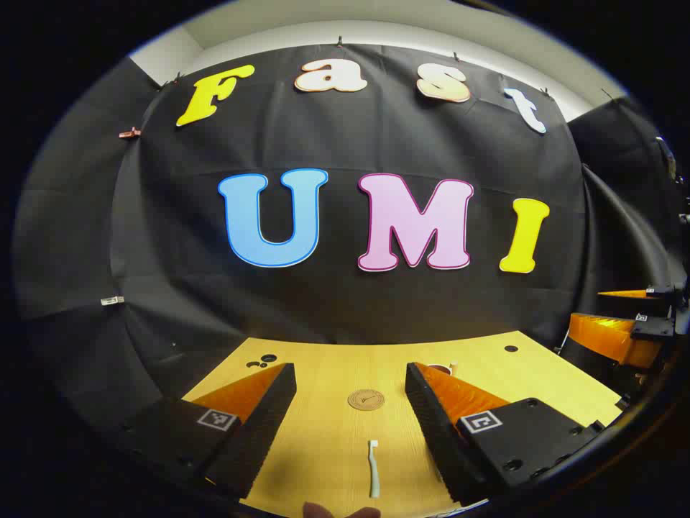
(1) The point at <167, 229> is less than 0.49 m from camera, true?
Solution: no
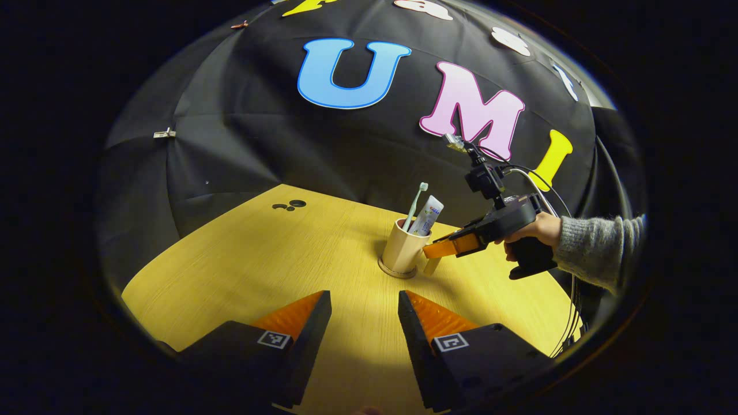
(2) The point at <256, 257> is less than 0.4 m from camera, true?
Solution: yes
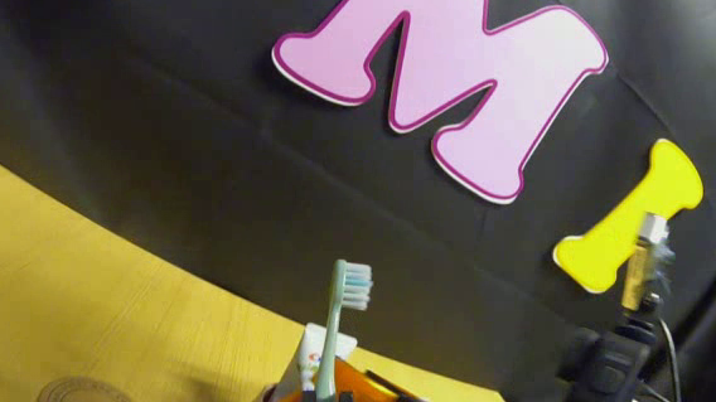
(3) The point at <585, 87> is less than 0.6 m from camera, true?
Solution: yes
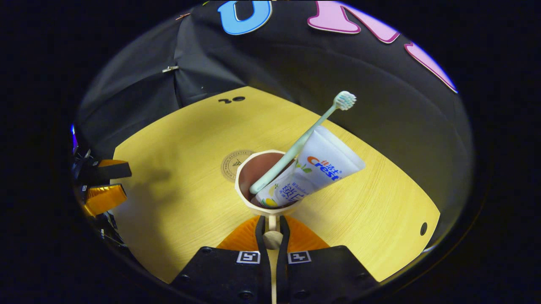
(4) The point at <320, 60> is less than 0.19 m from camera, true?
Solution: no
